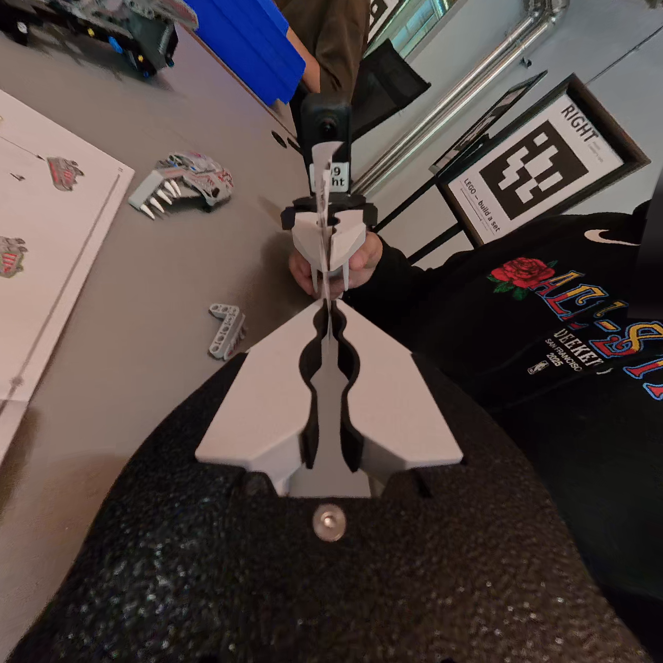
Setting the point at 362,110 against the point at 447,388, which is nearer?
the point at 447,388

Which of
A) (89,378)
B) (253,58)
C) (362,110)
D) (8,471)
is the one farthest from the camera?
(362,110)

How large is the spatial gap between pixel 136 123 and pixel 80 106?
0.044 meters

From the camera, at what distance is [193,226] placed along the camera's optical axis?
242mm

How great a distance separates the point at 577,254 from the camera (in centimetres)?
29.7

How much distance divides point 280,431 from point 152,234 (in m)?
0.206

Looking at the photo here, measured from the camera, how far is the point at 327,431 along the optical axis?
244 mm

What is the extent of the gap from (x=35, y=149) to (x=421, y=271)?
430 millimetres

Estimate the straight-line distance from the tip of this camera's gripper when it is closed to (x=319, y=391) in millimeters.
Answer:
132

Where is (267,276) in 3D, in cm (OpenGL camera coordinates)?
(-6.6, 5.7, -28.7)

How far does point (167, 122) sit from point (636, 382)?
18.59 inches

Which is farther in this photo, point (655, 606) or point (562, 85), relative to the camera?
point (562, 85)

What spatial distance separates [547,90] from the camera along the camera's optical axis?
2.566 meters

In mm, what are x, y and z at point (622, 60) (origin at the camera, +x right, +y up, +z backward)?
(2325, 2168, -2223)

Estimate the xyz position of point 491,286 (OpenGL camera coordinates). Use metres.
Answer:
(0.187, 0.053, -0.325)

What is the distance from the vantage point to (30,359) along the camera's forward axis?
12.1 cm

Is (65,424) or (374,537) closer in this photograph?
(374,537)

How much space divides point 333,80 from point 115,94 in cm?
83.8

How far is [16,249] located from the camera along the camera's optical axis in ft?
0.456

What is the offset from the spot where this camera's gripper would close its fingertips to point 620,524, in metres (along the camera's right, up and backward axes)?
(0.185, -0.138, -0.026)

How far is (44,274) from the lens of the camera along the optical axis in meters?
0.142

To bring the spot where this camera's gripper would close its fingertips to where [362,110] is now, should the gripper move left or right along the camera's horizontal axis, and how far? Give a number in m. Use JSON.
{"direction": "right", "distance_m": 0.127}

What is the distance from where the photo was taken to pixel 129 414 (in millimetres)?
143

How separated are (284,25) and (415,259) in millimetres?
598

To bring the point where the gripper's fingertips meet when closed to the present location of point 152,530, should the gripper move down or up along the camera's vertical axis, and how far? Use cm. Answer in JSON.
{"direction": "down", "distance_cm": 5.2}

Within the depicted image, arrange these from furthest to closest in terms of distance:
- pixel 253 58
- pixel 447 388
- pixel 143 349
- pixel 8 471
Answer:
pixel 253 58, pixel 143 349, pixel 8 471, pixel 447 388

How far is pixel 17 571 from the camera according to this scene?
0.319ft
